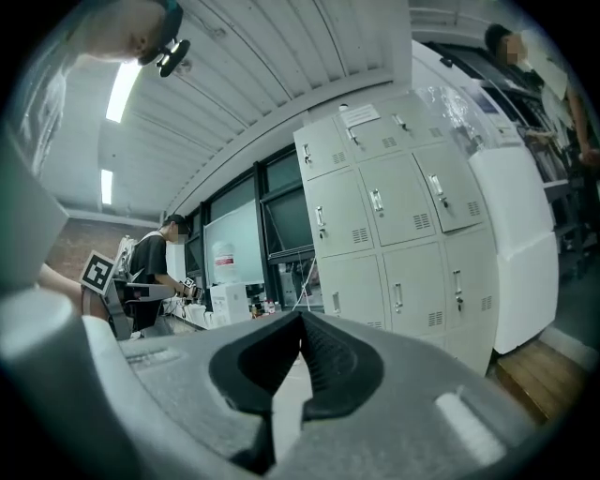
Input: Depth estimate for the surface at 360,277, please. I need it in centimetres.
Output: 62.8 cm
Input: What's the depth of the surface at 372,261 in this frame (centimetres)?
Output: 61.0 cm
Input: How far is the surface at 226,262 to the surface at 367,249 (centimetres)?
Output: 140.3 cm
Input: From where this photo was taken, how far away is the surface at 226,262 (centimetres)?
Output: 144.4 cm
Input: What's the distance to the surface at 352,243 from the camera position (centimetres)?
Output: 66.0 cm
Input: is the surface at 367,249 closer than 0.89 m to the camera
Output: Yes
